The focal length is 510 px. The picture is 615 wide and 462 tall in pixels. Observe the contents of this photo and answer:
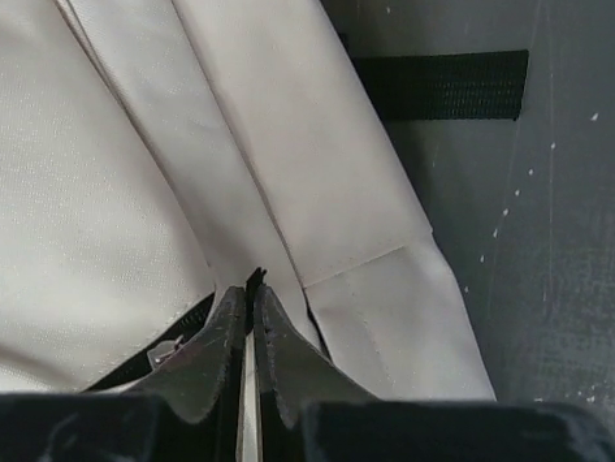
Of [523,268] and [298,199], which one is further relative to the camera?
[523,268]

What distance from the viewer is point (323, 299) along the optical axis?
170 mm

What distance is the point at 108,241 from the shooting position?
0.552 feet

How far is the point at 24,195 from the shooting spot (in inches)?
6.87

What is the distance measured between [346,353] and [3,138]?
5.68 inches

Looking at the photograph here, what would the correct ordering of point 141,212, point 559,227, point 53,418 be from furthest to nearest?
point 559,227 → point 141,212 → point 53,418

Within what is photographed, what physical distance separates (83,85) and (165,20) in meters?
0.04

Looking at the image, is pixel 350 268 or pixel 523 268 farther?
pixel 523 268

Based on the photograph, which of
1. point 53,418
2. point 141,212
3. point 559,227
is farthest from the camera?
point 559,227

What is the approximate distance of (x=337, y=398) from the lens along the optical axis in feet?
0.24

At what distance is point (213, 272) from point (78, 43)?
0.317 feet

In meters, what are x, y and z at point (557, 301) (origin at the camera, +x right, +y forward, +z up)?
(0.092, 0.196, -0.026)

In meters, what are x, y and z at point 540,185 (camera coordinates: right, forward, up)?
(0.086, 0.196, 0.017)

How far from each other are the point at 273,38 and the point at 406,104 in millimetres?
67

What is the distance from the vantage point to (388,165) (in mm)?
168

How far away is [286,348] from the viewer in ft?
0.32

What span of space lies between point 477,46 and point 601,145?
0.06 metres

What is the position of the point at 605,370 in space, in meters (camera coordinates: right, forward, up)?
(0.107, 0.192, -0.050)

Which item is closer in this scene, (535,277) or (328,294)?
(328,294)

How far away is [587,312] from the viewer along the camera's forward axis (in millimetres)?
193

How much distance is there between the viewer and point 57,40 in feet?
0.57

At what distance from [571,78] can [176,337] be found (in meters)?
0.17

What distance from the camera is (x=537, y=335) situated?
19.9 centimetres
